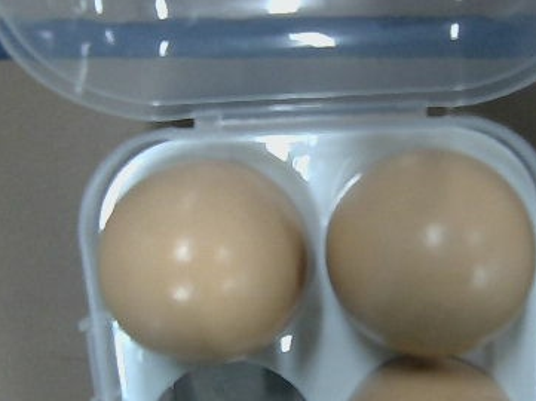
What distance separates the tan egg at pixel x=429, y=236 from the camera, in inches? 4.8
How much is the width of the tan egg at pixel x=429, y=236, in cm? 4.0
